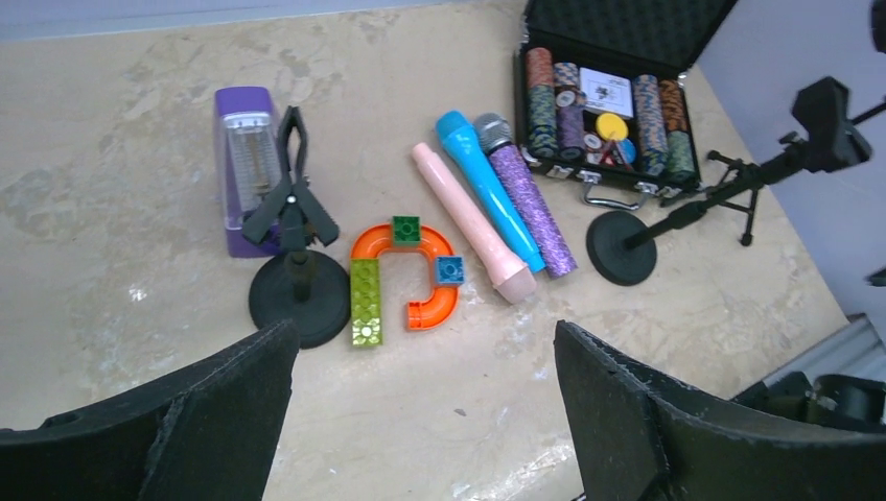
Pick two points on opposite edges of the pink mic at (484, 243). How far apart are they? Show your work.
Actual span ~ 23.2 cm
Edges: (411, 153), (527, 297)
Apparent span = sqrt((527 - 411)**2 + (297 - 153)**2) = 185 px
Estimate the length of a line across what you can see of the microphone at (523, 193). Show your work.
Actual span ~ 23.4 cm
Edges: (484, 113), (563, 275)
Apparent span = sqrt((563 - 484)**2 + (275 - 113)**2) = 180 px
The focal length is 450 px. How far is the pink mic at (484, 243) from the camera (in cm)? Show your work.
Depth = focal length * actual span / apparent span = 450 * 23.2 / 185 = 56.4 cm
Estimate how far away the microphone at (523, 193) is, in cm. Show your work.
Depth = focal length * actual span / apparent span = 450 * 23.4 / 180 = 58.5 cm
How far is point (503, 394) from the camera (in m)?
0.526
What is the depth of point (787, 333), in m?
0.683
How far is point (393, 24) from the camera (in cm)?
65.3
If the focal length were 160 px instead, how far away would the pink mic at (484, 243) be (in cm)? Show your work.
Depth = focal length * actual span / apparent span = 160 * 23.2 / 185 = 20.1 cm
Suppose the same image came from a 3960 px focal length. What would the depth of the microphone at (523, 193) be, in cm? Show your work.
Depth = focal length * actual span / apparent span = 3960 * 23.4 / 180 = 514.8 cm
